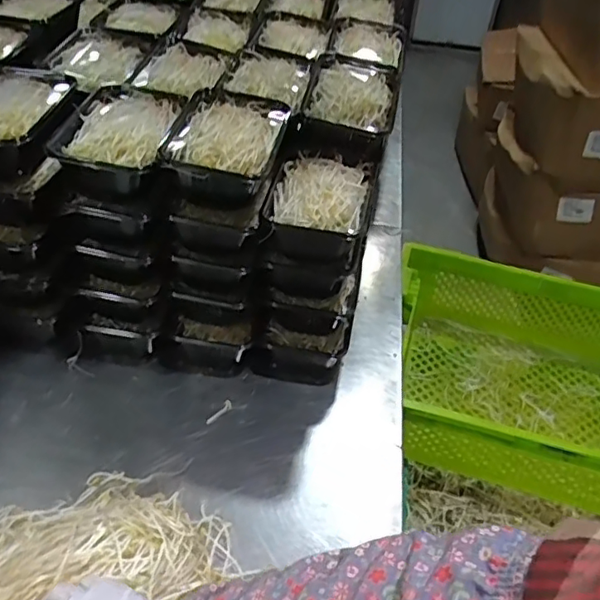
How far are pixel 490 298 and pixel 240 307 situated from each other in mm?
641

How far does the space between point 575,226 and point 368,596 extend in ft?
6.038

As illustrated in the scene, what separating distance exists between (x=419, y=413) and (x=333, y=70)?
0.518 meters

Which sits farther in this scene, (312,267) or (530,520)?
(530,520)

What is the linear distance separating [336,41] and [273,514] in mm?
691

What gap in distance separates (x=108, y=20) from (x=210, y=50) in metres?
0.205

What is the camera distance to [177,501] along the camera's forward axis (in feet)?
2.185

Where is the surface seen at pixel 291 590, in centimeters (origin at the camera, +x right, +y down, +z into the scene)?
(-0.6, 20.9, 42.7)

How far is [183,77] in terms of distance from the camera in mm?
799

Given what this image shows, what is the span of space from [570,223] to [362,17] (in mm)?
1275

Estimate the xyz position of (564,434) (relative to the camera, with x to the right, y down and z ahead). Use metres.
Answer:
(0.495, 0.252, 1.107)

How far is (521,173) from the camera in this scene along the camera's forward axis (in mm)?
1841

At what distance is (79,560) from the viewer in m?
0.555

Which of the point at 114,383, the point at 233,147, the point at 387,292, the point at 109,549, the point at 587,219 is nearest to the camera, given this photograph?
the point at 109,549

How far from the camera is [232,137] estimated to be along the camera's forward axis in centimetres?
66.3

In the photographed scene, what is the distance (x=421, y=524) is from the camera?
39.56 inches

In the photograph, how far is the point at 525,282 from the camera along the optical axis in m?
1.163

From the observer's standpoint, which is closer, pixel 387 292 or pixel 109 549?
pixel 109 549

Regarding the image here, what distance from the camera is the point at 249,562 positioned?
25.07 inches

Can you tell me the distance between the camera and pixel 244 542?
655mm

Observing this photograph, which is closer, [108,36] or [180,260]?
[180,260]

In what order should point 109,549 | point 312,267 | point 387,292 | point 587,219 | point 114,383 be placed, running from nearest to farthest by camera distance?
point 109,549 < point 312,267 < point 114,383 < point 387,292 < point 587,219

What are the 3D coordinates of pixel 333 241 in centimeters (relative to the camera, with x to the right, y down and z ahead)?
(3.8, -6.7, 67.6)
